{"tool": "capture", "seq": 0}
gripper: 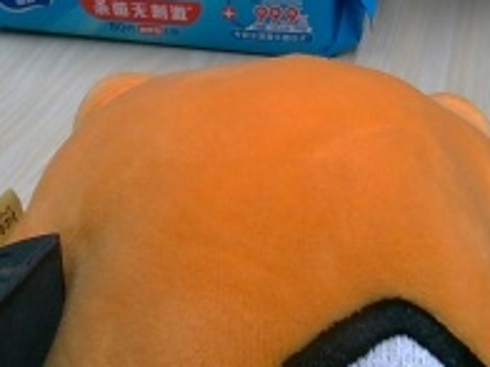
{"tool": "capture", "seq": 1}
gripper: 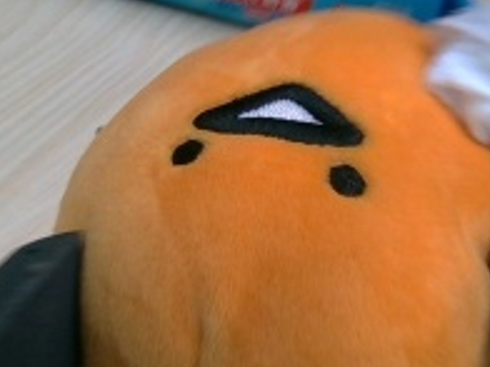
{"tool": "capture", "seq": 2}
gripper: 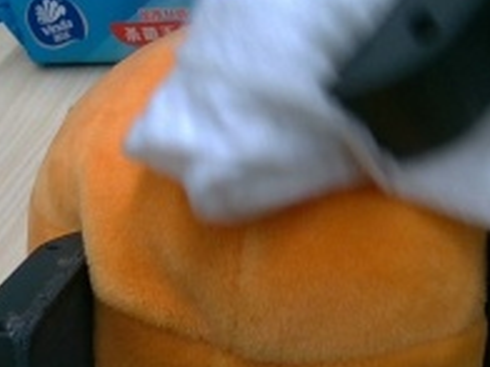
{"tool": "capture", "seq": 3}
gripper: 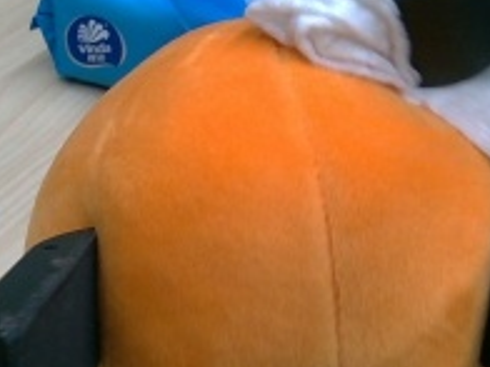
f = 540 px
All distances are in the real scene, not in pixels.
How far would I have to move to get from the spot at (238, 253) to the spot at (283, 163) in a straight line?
14 mm or so.
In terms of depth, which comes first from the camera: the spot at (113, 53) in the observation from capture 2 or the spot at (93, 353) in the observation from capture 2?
The spot at (93, 353) in the observation from capture 2, it seems.
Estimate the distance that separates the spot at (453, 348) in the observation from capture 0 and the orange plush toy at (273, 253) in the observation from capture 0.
Best guess: 27 mm.
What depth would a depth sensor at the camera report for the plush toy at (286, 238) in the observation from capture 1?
Depth: 76 mm.
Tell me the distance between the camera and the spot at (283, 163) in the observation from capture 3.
Its depth is about 78 mm.
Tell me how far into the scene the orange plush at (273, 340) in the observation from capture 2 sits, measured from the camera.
72 mm, roughly.
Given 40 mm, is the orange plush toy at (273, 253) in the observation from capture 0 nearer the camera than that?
no
